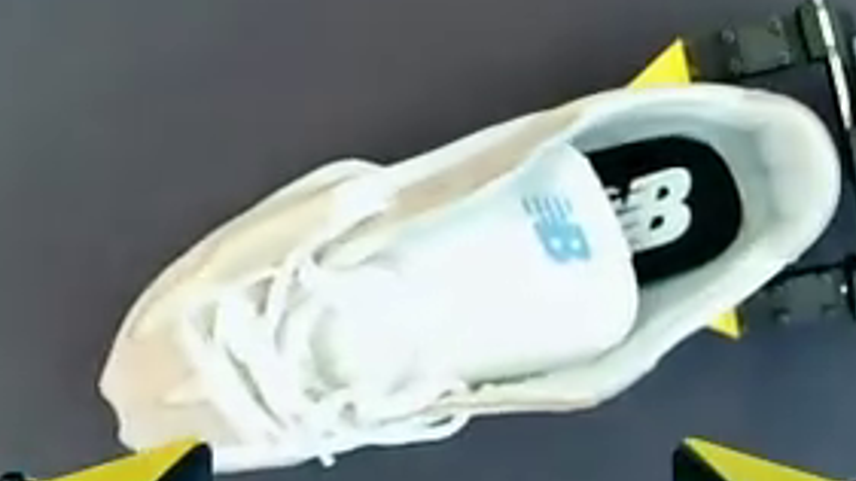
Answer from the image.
Is the width of the tongue under 10 cm? Write 1 for yes and 0 for no.
1
Which 3D move takes the tongue at (516, 284) to the insole at (671, 184), stated as camera left/right, up/down and forward/back distances?
right by 7.0 cm, up by 3.2 cm, forward by 5.8 cm
